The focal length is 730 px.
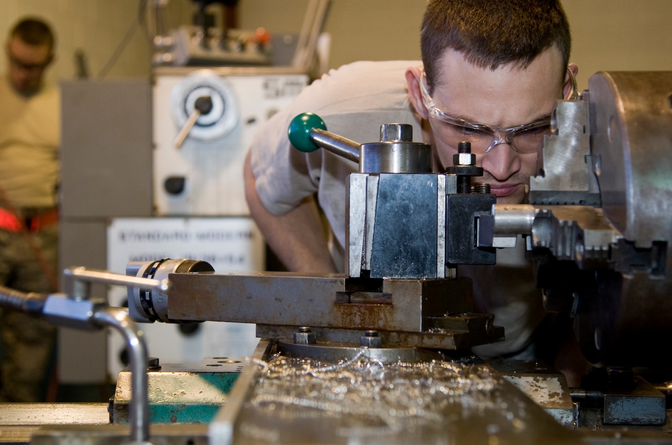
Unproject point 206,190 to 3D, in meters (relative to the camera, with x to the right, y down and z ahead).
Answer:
(-0.38, -0.09, 2.13)

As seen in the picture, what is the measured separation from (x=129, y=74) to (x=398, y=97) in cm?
351

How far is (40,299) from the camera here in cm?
64

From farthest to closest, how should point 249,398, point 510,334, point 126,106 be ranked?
point 126,106 > point 510,334 > point 249,398

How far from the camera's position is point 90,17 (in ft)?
13.1

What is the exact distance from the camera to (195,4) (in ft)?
8.18

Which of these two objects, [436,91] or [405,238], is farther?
[436,91]

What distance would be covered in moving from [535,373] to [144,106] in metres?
1.63

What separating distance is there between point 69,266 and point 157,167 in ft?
1.32

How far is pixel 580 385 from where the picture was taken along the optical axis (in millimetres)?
871

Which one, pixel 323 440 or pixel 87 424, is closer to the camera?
pixel 323 440

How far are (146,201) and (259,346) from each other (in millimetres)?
1451

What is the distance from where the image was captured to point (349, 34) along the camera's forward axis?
443cm

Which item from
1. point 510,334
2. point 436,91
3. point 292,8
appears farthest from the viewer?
point 292,8

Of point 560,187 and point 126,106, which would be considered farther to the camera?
point 126,106

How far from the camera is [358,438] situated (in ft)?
1.57

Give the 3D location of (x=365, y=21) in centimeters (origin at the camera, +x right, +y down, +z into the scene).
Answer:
(18, -121, 443)

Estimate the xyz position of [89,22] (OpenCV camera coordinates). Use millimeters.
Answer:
(-1352, -1094, 3962)

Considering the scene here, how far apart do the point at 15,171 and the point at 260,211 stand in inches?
70.1

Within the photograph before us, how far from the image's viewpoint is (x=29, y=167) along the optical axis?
113 inches

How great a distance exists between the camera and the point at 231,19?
452 cm

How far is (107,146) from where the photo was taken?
2123 millimetres

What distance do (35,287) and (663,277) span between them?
104 inches
